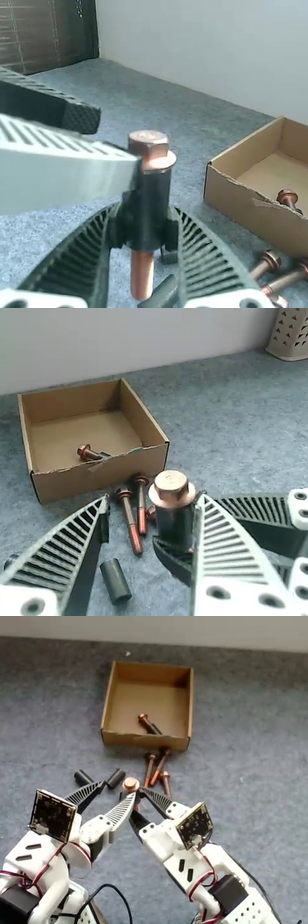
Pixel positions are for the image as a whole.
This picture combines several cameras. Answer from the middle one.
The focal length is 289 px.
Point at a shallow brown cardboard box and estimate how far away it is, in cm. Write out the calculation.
Pixel: (100, 472)
Opposite edges: (25, 449), (159, 427)
Apparent size = sqrt((159 - 25)^2 + (449 - 427)^2) = 136 px
Physical size: about 15.2 cm
Depth = focal length * physical size / apparent size = 289 * 15.2 / 136 = 32.3 cm
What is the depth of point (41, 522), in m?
0.30
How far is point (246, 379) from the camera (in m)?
0.53
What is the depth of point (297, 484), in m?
0.35
